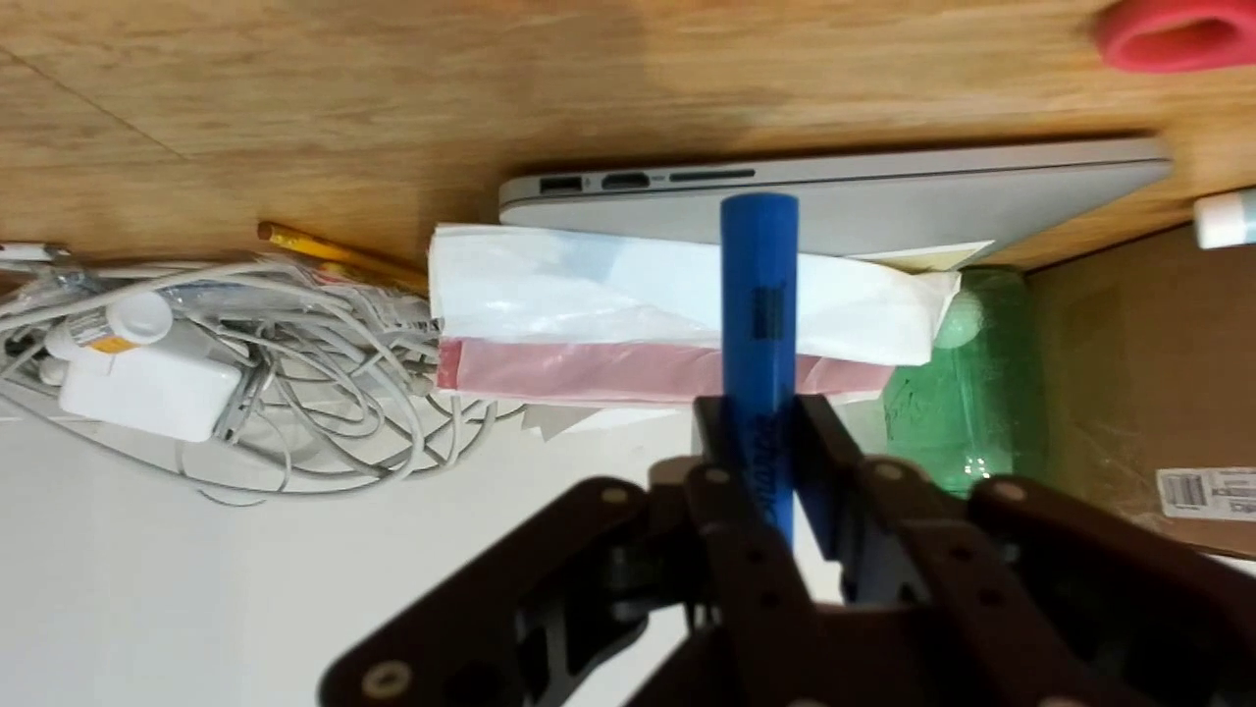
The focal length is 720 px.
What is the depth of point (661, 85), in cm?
17.6
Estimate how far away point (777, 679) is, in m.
0.073
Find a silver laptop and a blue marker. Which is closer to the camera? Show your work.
Silver laptop: pixel (966, 199), depth ≈ 24.1 cm
Blue marker: pixel (757, 214), depth ≈ 15.9 cm
Depths: 15.9 < 24.1
Answer: blue marker
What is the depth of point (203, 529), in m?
0.500
